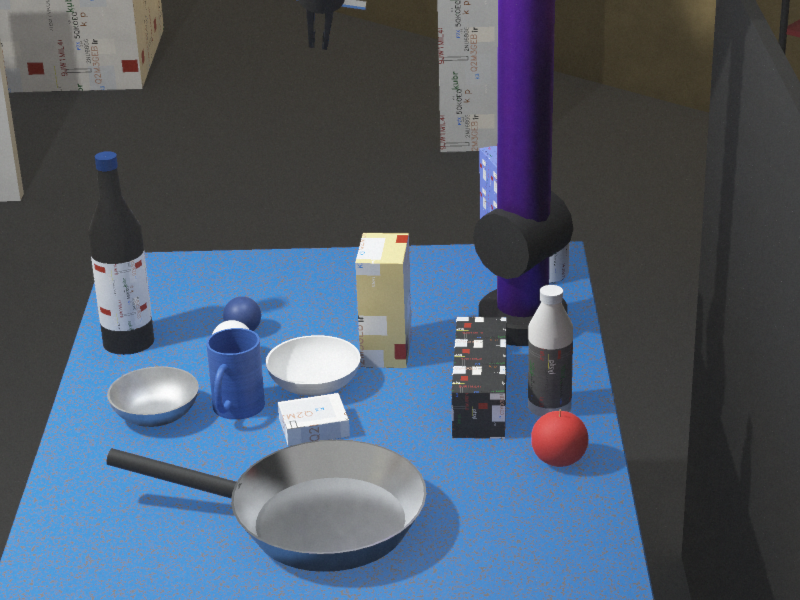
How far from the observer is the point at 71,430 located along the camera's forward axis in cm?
231.7

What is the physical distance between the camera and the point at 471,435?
2.27 meters

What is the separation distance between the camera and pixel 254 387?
231.7 centimetres

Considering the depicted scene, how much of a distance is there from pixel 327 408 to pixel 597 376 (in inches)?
15.43

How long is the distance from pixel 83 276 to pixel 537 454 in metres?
2.15

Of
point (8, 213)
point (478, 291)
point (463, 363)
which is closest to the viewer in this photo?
point (463, 363)

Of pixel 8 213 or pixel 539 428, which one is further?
pixel 8 213

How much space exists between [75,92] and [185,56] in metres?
0.41

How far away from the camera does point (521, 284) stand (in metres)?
2.46

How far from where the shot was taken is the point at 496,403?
2241mm

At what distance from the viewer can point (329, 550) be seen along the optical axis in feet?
6.76

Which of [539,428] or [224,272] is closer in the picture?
[539,428]

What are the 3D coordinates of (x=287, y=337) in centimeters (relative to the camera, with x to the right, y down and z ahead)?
(-16.7, 5.6, 252.0)

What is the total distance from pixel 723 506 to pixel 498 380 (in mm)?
559

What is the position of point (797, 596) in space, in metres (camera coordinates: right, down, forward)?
(0.491, 0.366, 2.100)

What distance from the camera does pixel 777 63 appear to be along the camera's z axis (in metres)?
2.16

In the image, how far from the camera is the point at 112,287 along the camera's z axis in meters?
2.44
